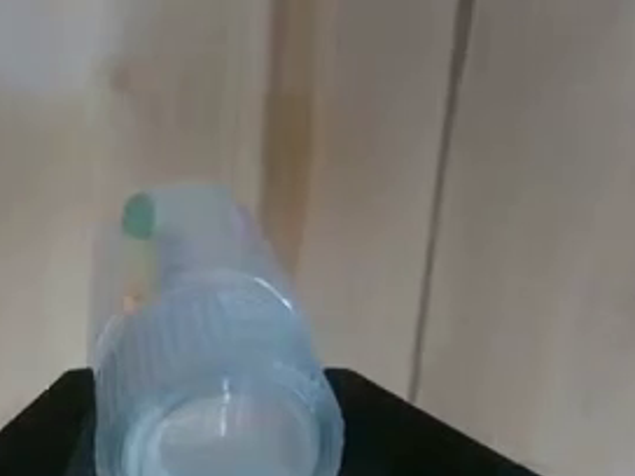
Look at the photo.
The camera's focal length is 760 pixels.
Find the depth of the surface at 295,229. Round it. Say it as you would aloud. Twenty centimetres
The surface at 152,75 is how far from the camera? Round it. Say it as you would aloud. Eighteen centimetres
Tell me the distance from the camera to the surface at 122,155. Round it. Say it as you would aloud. Eighteen centimetres
